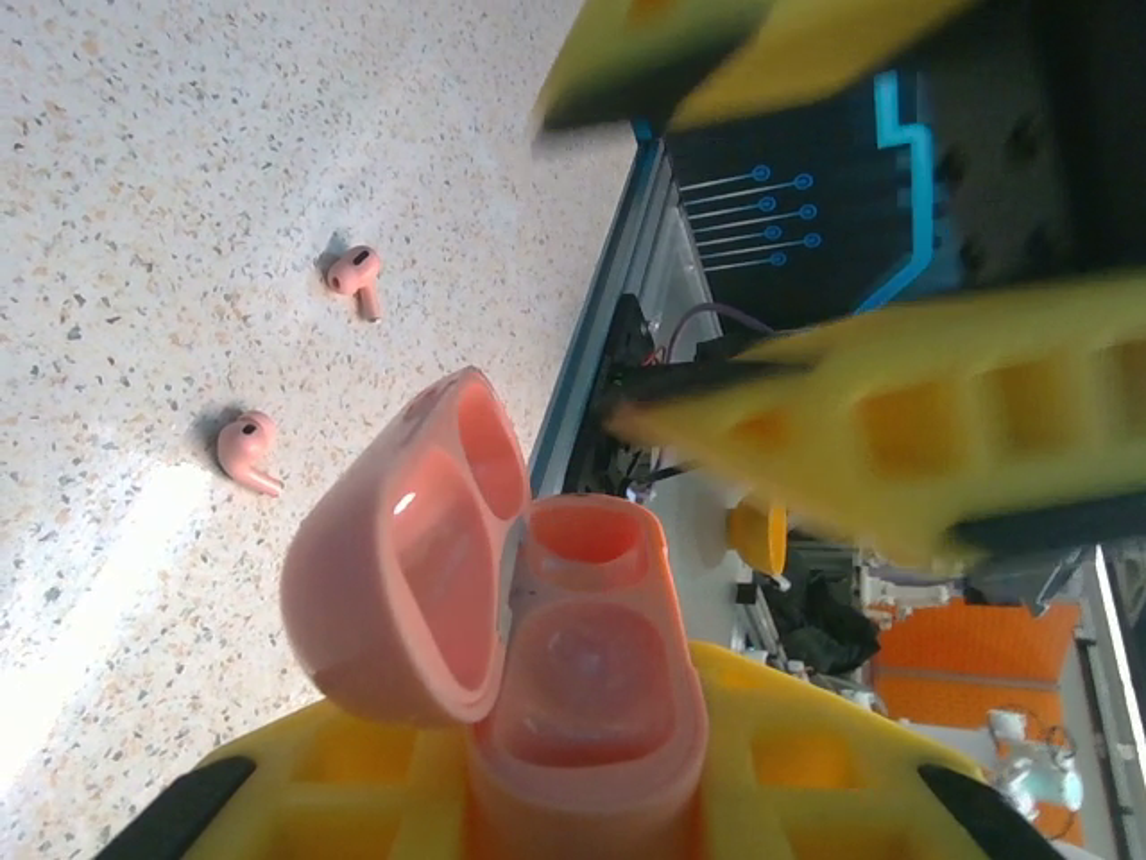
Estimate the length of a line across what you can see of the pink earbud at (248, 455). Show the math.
Real size ≈ 2.6 cm
Edge pixels: (243, 414), (252, 488)
Size in pixels = √((252 - 243)² + (488 - 414)²) = 75 px
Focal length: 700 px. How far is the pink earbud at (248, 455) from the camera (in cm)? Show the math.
Distance from the camera = focal length · real size / size in pixels = 700 · 2.6 / 75 = 24.3 cm
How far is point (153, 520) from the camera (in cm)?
21.0
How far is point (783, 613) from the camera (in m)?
1.656
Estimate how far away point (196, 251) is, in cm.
22.7
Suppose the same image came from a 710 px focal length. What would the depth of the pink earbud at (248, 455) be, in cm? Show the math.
Distance from the camera = focal length · real size / size in pixels = 710 · 2.6 / 75 = 24.6 cm
